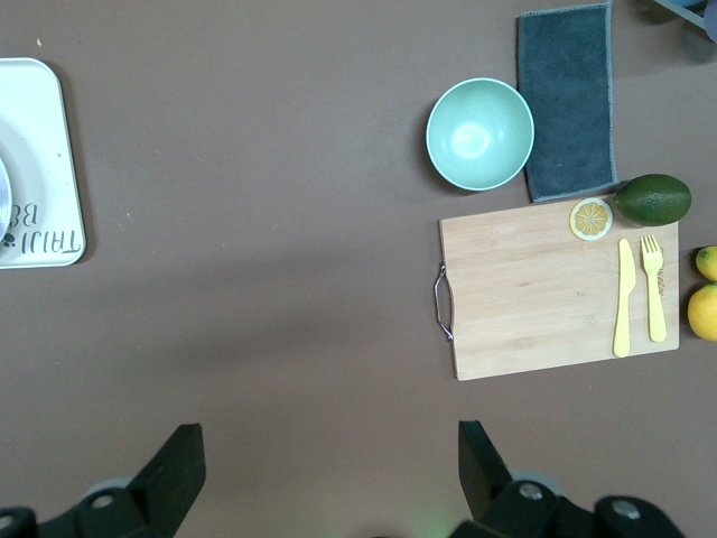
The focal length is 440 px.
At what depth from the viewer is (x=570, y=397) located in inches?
25.37

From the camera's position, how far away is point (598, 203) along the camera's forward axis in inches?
23.05

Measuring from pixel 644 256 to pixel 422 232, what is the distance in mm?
311

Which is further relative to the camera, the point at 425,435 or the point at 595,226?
the point at 425,435

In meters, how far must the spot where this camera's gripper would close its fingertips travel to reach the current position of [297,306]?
0.456

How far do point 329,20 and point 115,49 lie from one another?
277 mm

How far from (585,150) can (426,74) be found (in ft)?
0.783

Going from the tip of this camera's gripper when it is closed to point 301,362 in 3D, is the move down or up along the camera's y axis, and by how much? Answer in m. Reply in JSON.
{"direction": "down", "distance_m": 0.073}

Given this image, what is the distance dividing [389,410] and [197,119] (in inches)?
19.14

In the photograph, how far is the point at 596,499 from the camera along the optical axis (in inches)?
26.54

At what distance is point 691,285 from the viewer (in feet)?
2.042

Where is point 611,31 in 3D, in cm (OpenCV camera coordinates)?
(32.7, -31.2, 56.1)

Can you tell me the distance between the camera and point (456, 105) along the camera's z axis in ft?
1.812

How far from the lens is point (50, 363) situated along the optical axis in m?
0.618

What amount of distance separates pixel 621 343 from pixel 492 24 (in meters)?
0.477

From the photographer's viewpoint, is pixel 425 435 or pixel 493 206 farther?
pixel 425 435

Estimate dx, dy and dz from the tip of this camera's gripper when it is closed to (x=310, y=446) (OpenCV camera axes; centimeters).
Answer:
(-6.4, 20.4, 48.4)

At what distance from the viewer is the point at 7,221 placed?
0.581 meters

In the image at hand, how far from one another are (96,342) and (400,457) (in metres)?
0.475

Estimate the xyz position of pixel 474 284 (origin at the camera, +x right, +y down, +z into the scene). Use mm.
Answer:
(158, 19, 605)

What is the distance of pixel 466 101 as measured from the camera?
1.812 ft

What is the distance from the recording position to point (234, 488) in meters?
0.657

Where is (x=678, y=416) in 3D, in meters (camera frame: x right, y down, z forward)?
(0.484, 0.222, 0.655)

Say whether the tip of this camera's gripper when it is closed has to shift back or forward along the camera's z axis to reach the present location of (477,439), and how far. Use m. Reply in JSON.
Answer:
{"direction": "back", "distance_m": 0.033}
